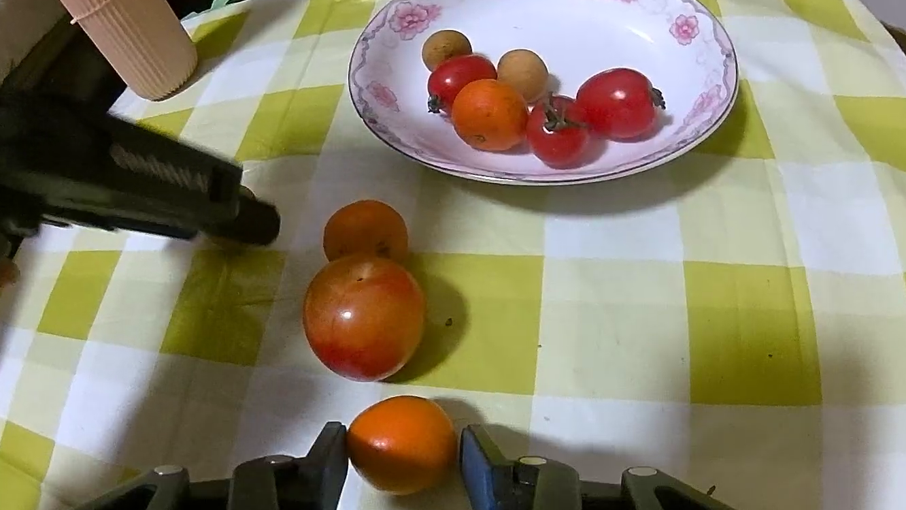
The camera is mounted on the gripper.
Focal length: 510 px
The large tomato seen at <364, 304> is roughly 4.2cm across.
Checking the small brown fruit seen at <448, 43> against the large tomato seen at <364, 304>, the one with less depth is the large tomato.
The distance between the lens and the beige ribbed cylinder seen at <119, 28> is 25.2cm.
